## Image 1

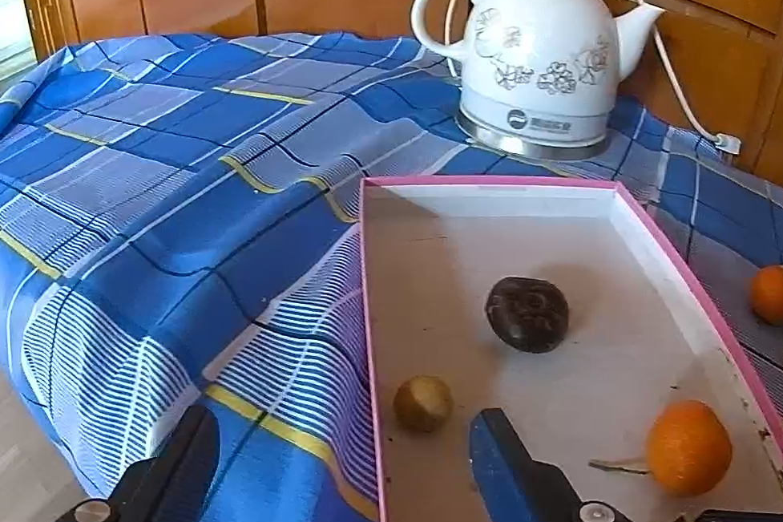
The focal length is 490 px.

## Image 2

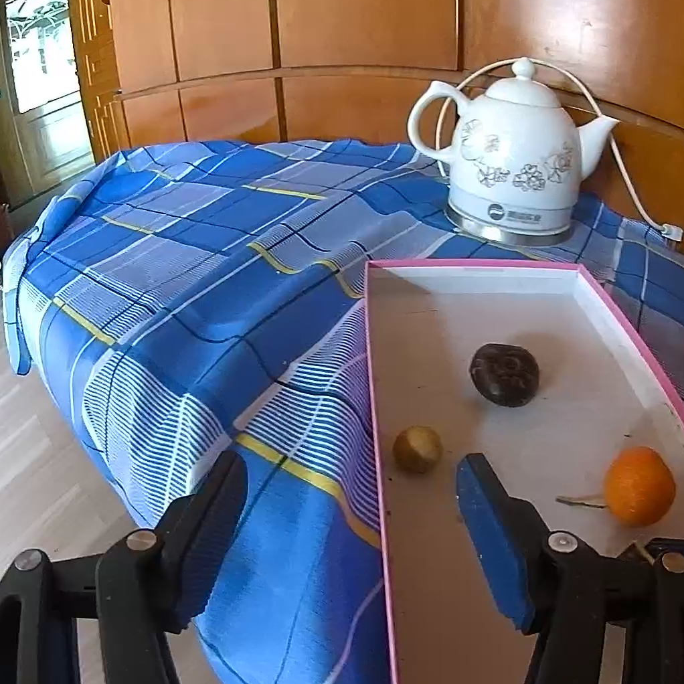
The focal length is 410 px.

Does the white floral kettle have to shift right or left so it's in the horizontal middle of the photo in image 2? left
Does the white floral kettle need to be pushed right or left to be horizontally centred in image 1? left
